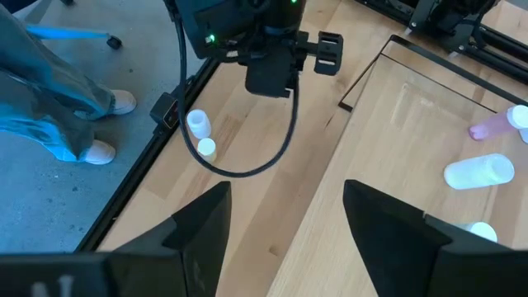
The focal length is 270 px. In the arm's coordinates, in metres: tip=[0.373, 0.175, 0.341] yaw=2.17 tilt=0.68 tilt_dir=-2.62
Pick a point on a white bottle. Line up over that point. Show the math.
White bottle: pixel (487, 170)
Where the gripper would land: (255, 225)
Gap right in the image: about 0.235 m
Gap up in the image: about 0.049 m
Image right, in the arm's axes = (cos(yaw), sin(yaw)) = (cos(2.17), sin(2.17)) = (-0.564, 0.826)
Image up, in the arm's axes = (-sin(yaw), cos(yaw)) = (-0.826, -0.564)
Move = gap right * image right + gap up * image up = 0.235 * (-0.564, 0.826) + 0.049 * (-0.826, -0.564) = (-0.173, 0.166) m
New position = tip + move = (0.373, 0.175) + (-0.173, 0.166) = (0.200, 0.341) m
Distance to move = sqrt((-0.173)^2 + 0.166^2) = 0.240 m
Already lined up (within 0.02 m)? 0.240 >= 0.02, so no
